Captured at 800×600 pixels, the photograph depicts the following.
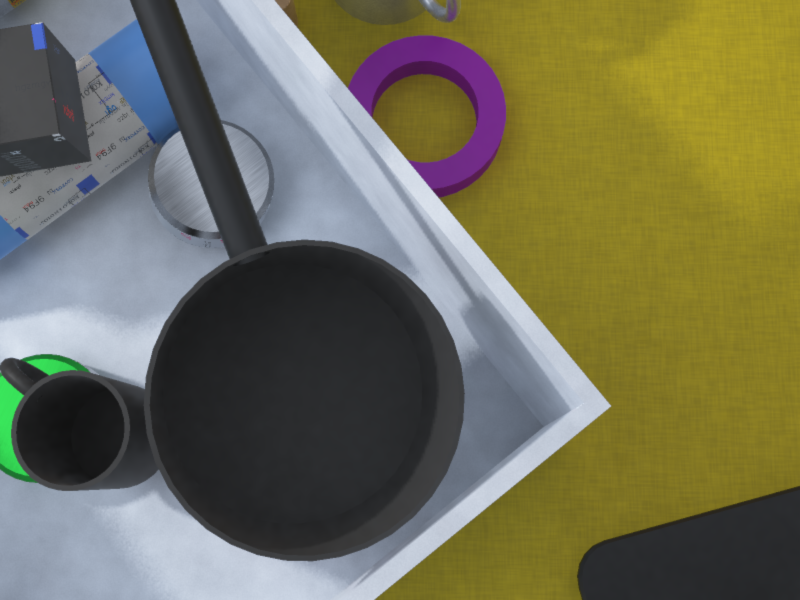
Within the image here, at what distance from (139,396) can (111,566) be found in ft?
0.464

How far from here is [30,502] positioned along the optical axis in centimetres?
72.8

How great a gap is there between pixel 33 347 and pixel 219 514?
0.228 metres

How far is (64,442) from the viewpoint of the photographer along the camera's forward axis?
2.240 feet

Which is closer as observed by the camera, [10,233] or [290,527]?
[290,527]

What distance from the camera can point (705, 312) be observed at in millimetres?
755

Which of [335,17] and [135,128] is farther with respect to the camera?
[335,17]

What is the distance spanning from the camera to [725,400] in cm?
74.3

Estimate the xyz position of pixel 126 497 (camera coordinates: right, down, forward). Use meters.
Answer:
(-0.186, 0.134, 0.728)

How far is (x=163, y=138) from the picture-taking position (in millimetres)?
730

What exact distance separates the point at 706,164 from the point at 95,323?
45.0 centimetres

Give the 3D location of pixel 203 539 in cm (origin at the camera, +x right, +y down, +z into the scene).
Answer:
(-13.2, 16.1, 72.3)

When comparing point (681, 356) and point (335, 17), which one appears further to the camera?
point (335, 17)

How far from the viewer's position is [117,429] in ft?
2.285

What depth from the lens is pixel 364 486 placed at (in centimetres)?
66.2

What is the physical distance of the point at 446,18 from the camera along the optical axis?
2.453 ft

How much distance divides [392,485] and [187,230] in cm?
22.3
